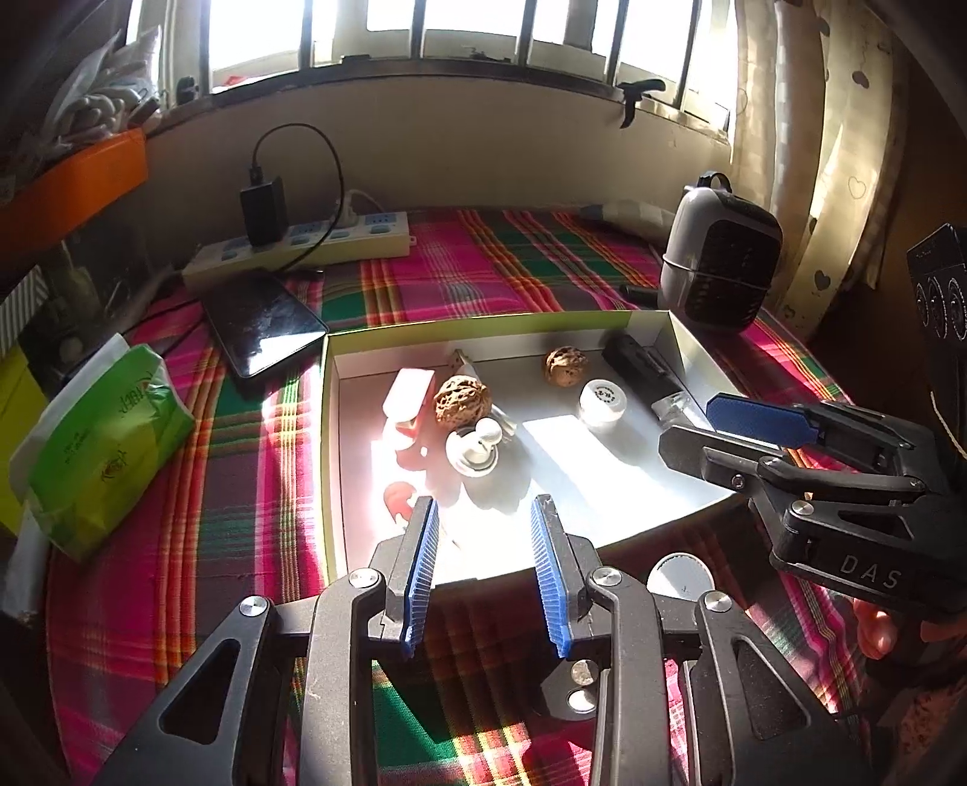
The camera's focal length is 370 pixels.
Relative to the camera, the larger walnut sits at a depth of 181 millimetres.
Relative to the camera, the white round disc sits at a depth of 127 millimetres.
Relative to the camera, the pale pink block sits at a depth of 188 millimetres.
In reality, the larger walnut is 29 millimetres wide.
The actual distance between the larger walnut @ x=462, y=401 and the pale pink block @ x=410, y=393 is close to 29 millimetres.
